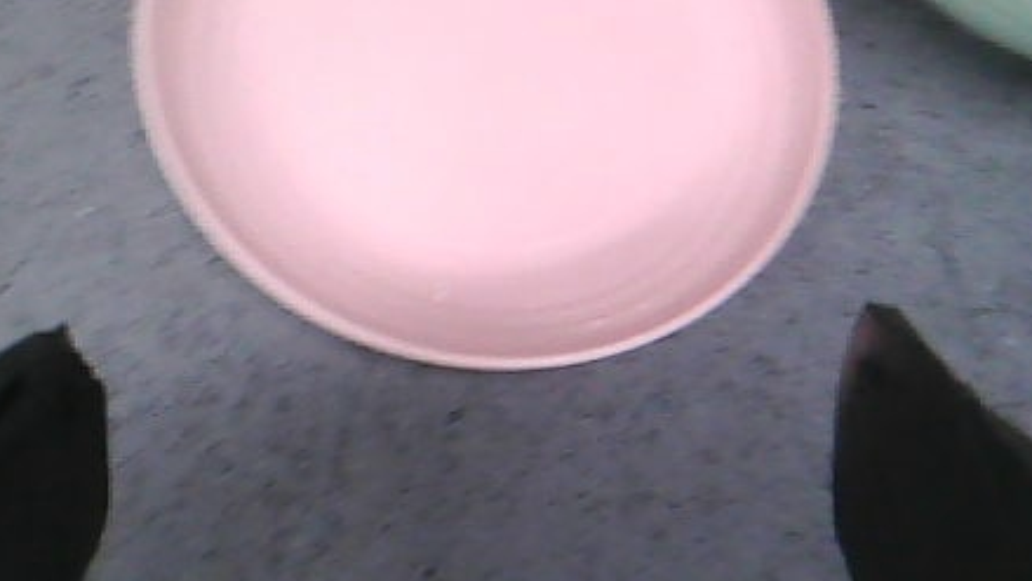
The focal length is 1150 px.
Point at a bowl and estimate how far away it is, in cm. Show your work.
Location: (485, 52)
Opposite edges: (135, 63), (835, 63)
Size in the image = 835 - 135 = 700 px
Physical size: about 19.8 cm
Depth = focal length * physical size / size in the image = 1150 * 19.8 / 700 = 32.5 cm
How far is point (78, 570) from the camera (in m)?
0.10
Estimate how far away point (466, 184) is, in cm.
33.6
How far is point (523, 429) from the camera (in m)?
0.31
